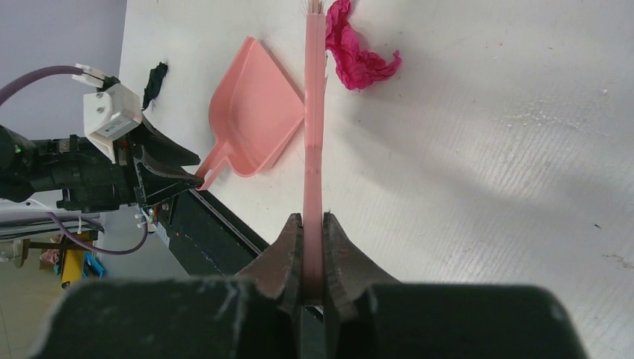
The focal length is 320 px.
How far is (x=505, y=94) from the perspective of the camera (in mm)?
236

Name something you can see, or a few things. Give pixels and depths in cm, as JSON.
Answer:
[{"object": "crumpled magenta paper scrap", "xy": [361, 51], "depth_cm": 30.9}, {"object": "pink hand brush", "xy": [314, 112], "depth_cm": 15.7}]

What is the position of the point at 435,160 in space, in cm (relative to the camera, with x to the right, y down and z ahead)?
(10.0, -1.5, 27.1)

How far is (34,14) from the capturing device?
0.652 metres

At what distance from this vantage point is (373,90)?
30.7cm

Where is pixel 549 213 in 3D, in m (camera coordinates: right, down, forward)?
(0.161, 0.024, 0.220)

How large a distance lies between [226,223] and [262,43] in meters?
0.259

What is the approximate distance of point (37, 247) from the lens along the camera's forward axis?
9.256 feet

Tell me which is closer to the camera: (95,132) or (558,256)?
(558,256)

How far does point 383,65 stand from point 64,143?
34.3 centimetres

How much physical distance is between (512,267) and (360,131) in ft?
0.567

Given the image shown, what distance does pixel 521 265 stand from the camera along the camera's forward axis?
232 millimetres

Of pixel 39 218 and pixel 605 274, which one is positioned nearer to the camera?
pixel 605 274

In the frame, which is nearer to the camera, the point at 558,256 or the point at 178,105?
the point at 558,256

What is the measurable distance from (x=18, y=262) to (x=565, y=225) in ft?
12.220

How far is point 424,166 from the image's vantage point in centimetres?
27.8

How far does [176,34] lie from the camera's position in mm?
553

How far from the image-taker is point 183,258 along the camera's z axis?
0.566 meters
